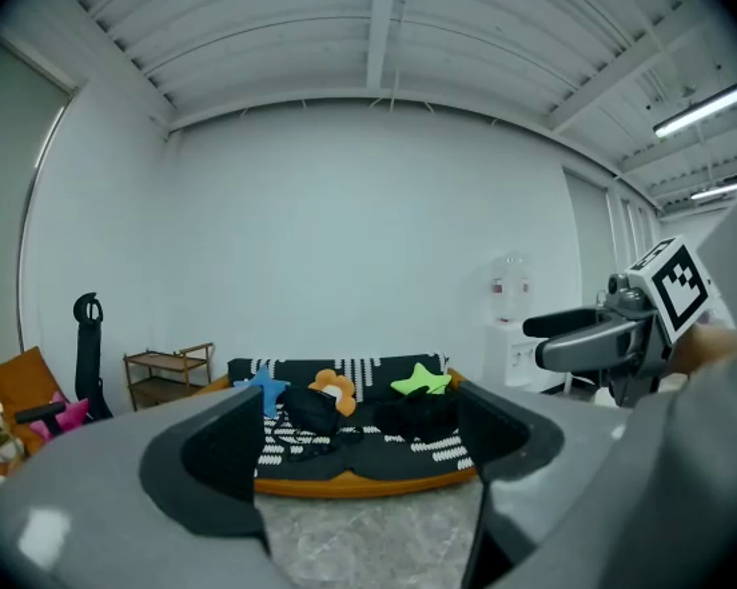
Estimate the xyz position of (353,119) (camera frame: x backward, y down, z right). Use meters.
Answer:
(-1.303, -1.412, -0.115)

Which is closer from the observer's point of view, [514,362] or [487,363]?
[514,362]

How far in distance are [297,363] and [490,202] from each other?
190.4 centimetres

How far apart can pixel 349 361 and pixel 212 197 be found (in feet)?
5.257

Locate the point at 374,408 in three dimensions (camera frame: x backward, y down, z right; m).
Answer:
(-1.154, 0.700, 0.040)

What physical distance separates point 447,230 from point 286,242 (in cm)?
115.1

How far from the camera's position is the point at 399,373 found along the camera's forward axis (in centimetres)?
128.1

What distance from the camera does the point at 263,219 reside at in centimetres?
126.3

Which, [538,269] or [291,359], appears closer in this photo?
[291,359]

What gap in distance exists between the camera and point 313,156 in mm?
1284

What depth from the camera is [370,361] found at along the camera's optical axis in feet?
4.290

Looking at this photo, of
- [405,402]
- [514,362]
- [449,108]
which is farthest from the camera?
[449,108]

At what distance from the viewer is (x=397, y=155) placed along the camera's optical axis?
4.386ft

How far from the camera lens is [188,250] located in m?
1.203

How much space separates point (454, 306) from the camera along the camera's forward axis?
139.4 centimetres

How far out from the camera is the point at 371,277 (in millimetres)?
1339

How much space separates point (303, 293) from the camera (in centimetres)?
130.0

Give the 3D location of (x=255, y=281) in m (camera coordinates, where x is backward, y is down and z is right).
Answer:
(-1.267, -0.088, -0.773)

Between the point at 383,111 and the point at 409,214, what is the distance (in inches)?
38.32

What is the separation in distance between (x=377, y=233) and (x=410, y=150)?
75.2cm

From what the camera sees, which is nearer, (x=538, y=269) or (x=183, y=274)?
(x=183, y=274)

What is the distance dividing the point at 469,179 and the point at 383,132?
778 millimetres

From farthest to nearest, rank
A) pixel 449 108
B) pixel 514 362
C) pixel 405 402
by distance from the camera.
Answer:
pixel 449 108
pixel 514 362
pixel 405 402
